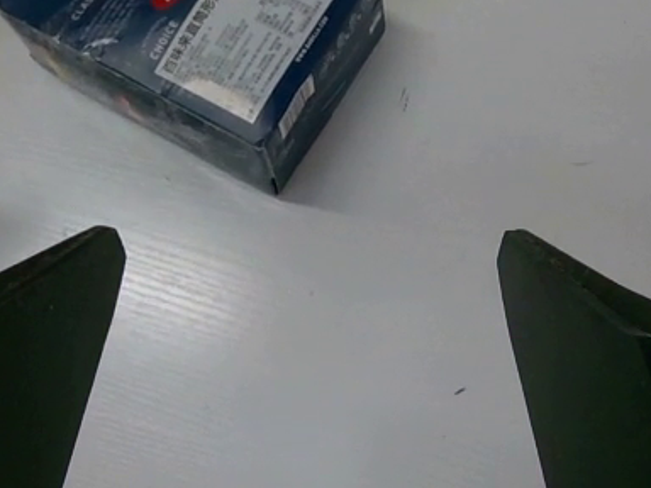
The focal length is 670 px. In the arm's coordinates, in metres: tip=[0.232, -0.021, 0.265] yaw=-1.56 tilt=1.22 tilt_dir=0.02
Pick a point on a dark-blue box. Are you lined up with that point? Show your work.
Dark-blue box: pixel (200, 36)
Spot straight below the gripper: (334, 340)
Offset right in the image ~ -0.072 m
Offset up in the image ~ 0.156 m
Image right, in the arm's axes = (cos(yaw), sin(yaw)) = (cos(-1.56), sin(-1.56)) = (0.011, -1.000)
Image up, in the arm's axes = (-sin(yaw), cos(yaw)) = (1.000, 0.011)
Move = offset right * image right + offset up * image up = -0.072 * (0.011, -1.000) + 0.156 * (1.000, 0.011) = (0.155, 0.074) m
Target = tip + move = (0.232, -0.021) + (0.155, 0.074) = (0.387, 0.053) m
Length of the move = sqrt(0.155**2 + 0.074**2) = 0.172 m
Lined up (within 0.02 m)? 0.172 >= 0.02, so no
